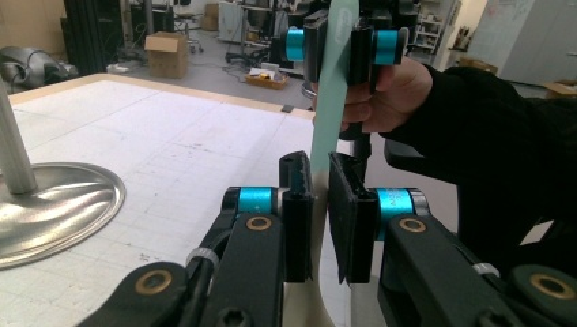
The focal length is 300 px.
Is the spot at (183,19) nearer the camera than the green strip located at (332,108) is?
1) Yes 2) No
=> 2
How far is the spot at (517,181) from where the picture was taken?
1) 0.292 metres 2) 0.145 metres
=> 1
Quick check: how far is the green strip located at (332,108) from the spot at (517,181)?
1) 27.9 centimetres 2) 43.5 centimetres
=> 1
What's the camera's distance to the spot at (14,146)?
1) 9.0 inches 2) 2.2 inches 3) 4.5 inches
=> 1
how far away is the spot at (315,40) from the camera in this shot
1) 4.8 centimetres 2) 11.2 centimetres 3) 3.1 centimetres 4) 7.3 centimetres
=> 2
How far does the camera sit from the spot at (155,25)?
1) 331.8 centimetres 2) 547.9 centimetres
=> 1
